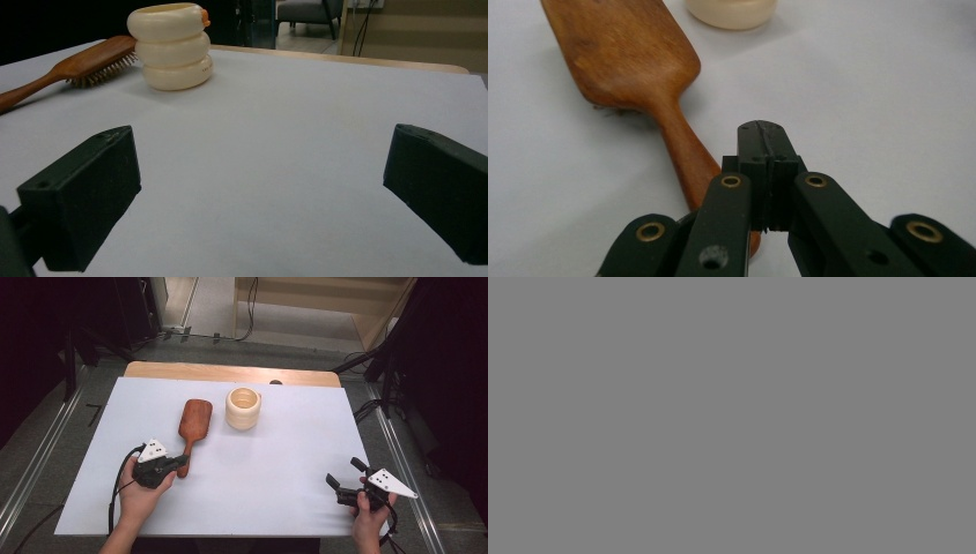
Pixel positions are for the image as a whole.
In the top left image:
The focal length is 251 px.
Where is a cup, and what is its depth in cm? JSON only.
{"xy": [173, 46], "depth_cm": 31.4}
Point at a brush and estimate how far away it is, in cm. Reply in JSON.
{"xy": [74, 63], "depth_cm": 36.2}
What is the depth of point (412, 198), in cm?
8.0
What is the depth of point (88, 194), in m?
0.063
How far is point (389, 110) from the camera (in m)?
0.267
